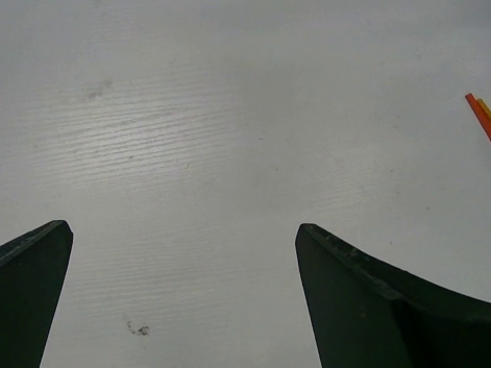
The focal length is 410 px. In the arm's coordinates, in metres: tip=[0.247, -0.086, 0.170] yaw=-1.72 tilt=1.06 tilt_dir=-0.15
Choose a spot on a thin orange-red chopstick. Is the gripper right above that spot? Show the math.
Thin orange-red chopstick: pixel (484, 120)
Going straight down, the gripper lands at: (190, 245)
Offset right in the picture ~ 0.229 m
Offset up in the picture ~ 0.098 m
Picture right, in the arm's axes = (cos(yaw), sin(yaw)) = (cos(-1.72), sin(-1.72)) = (-0.149, -0.989)
Picture up, in the arm's axes = (-sin(yaw), cos(yaw)) = (0.989, -0.149)
Move = offset right * picture right + offset up * picture up = 0.229 * (-0.149, -0.989) + 0.098 * (0.989, -0.149) = (0.063, -0.241) m
Target = tip + move = (0.247, -0.086) + (0.063, -0.241) = (0.310, -0.327) m
Length of the move = sqrt(0.063**2 + (-0.241)**2) = 0.249 m
Lined up (within 0.02 m)? 0.249 >= 0.02, so no
